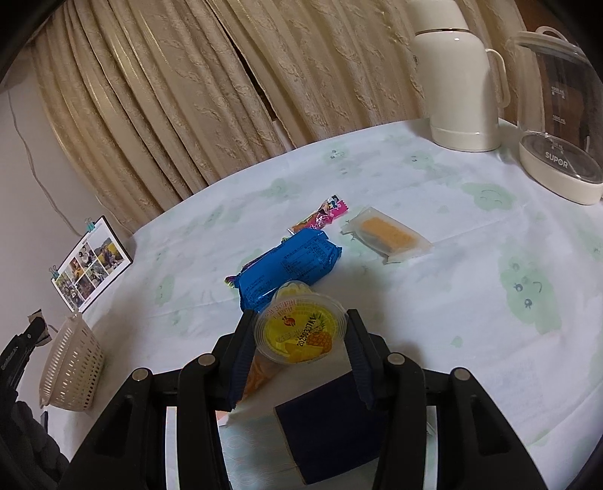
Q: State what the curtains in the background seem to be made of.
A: Woven fabric
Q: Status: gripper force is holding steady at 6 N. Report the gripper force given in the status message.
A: 6 N
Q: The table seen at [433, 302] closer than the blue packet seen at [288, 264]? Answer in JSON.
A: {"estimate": true}
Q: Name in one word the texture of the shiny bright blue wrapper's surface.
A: Crinkled
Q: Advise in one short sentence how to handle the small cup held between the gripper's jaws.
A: Grip it gently by the sides so the cup isn't crushed.
